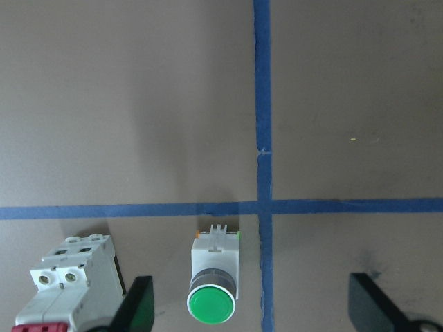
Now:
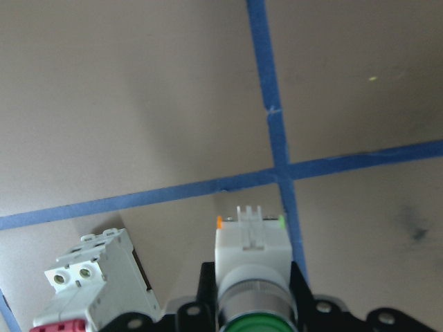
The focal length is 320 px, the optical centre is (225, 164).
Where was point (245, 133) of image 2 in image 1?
[236, 167]
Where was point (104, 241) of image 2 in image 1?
[90, 247]
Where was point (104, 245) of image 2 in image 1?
[90, 251]
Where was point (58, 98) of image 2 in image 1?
[66, 107]
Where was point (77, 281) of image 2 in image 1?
[60, 283]
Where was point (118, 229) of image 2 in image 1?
[104, 236]
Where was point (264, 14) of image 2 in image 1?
[271, 68]
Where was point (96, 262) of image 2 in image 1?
[83, 268]
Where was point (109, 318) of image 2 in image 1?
[88, 322]
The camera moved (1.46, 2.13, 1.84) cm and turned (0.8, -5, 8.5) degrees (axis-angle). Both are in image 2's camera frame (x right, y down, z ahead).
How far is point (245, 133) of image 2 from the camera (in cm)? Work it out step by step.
In image 1: (236, 167)
Lens distortion: small
Without the rotation = (236, 167) rotated by (-0.8, 5, -8.5) degrees = (265, 168)
Disparity in y = 168 − 133 = 35 px
Pixels from centre = 168 − 164 = 4 px
Depth = (focal length × move down − pixels from centre × move ahead) / disparity = (320 × 2.13 − 4 × 1.84) / 35 = (681.6 − 7.36) / 35 = 674.24 / 35 = 19.3 cm
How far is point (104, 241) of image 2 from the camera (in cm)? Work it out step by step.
In image 1: (90, 247)
Lens distortion: small
Without the rotation = (90, 247) rotated by (-0.8, 5, -8.5) degrees = (135, 266)
Disparity in x = 135 − 104 = 31 px
Pixels from centre = 135 − 225 = -90 px
Depth = (focal length × move right − pixels from centre × move ahead) / disparity = (320 × 1.46 − (-90) × 1.84) / 31 = (467.2 − (-165.6)) / 31 = 632.8 / 31 = 20.4 cm
